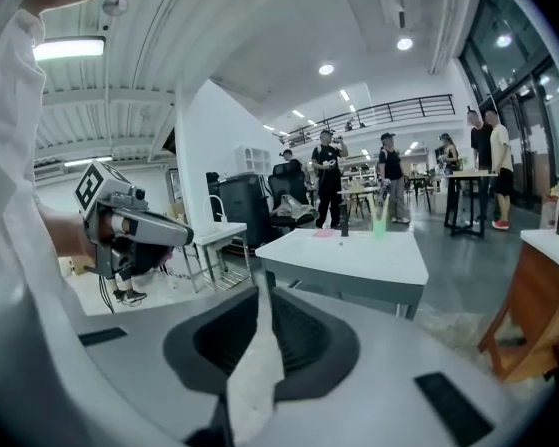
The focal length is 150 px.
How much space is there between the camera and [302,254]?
2.300ft

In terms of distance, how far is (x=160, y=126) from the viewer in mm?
2041

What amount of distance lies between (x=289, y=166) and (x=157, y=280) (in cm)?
266.9

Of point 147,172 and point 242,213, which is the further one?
point 147,172

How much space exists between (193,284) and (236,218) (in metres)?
0.993

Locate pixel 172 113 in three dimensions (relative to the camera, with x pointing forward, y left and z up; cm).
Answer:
(172.8, 171.8, 178.4)

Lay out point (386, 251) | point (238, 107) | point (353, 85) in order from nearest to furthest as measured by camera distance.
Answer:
point (386, 251), point (238, 107), point (353, 85)

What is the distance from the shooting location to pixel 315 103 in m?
6.504

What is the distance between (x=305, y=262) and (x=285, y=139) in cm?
844.9

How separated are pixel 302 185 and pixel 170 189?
120.23 inches

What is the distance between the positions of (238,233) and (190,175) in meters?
0.968

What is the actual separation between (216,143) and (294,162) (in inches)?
70.17

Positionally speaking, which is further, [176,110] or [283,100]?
[283,100]

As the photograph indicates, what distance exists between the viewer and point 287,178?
2.062m

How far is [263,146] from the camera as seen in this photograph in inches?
151.79

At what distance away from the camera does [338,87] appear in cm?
507.2

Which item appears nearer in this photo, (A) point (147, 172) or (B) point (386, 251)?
(B) point (386, 251)

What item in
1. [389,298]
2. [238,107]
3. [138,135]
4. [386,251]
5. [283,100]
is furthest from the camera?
[283,100]

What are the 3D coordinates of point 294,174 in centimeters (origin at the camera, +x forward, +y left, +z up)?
(204.6, -21.7, 68.5)

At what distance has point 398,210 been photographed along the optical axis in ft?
7.813

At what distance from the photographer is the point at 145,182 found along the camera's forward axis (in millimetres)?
3394

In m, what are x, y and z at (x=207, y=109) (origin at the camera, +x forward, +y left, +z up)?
(2.394, 1.450, 2.346)

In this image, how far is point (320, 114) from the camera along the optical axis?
23.274 ft
